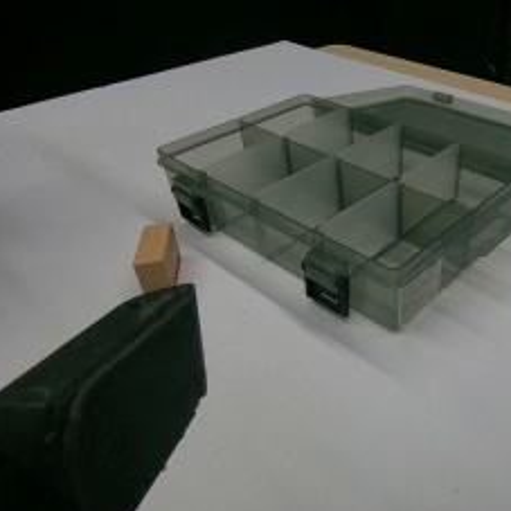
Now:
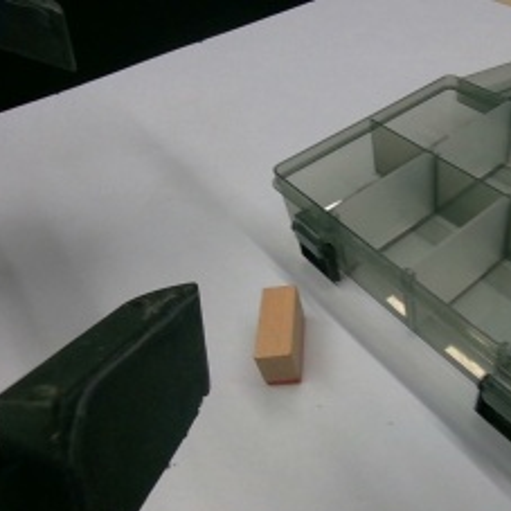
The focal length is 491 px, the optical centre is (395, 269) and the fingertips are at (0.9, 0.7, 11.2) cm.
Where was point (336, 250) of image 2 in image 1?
[206, 202]
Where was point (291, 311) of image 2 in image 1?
[166, 237]
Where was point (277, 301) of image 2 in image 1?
[155, 232]
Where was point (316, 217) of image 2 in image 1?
[190, 176]
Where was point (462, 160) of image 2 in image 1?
[305, 141]
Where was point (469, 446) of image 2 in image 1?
[302, 320]
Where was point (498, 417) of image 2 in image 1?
[320, 291]
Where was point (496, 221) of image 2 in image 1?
[327, 176]
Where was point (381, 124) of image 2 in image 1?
[251, 125]
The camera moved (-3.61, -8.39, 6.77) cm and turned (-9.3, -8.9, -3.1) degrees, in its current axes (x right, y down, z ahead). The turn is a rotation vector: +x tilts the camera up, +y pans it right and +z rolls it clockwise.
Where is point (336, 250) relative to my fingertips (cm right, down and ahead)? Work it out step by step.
Same point in image 1: (206, 202)
Lens distortion: small
Without the rotation = (206, 202) rotated by (9.3, 8.9, 3.1) degrees = (290, 115)
Parallax in y = 115 - 250 = -135 px
Pixels from centre = 115 - 269 = -154 px
Depth = (focal length × move down - pixels from centre × move ahead) / parallax = (491 × (-8.39) - (-154) × 6.77) / (-135) = (-4119.49 - (-1042.58)) / (-135) = -3076.91 / (-135) = 22.8 cm
Right of the camera = (x - centre x) × depth / focal length = (336 - 395) × 22.8 / 491 = -2.7 cm
Down from the camera = (y - centre y) × depth / focal length = (250 - 269) × 22.8 / 491 = -0.9 cm
Offset = (right, down, depth) - fingertips = (-2.7, -0.9, 22.8) - (0.9, 0.7, 11.2) = (-3.6, -1.6, 11.6) cm
Is that point where the fingertips would close? no
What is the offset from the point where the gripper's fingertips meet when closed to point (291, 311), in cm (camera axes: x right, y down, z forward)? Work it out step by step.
Same point in image 1: (166, 237)
Lens distortion: small
Without the rotation = (166, 237) rotated by (9.3, 8.9, 3.1) degrees = (253, 149)
Parallax in y = 149 - 311 = -162 px
Pixels from centre = 149 - 269 = -120 px
Depth = (focal length × move down - pixels from centre × move ahead) / parallax = (491 × (-8.39) - (-120) × 6.77) / (-162) = (-4119.49 - (-812.4)) / (-162) = -3307.09 / (-162) = 20.4 cm
Right of the camera = (x - centre x) × depth / focal length = (291 - 395) × 20.4 / 491 = -4.3 cm
Down from the camera = (y - centre y) × depth / focal length = (311 - 269) × 20.4 / 491 = 1.7 cm
Offset = (right, down, depth) - fingertips = (-4.3, 1.7, 20.4) - (0.9, 0.7, 11.2) = (-5.2, 1.0, 9.2) cm
Is that point where the fingertips would close? no
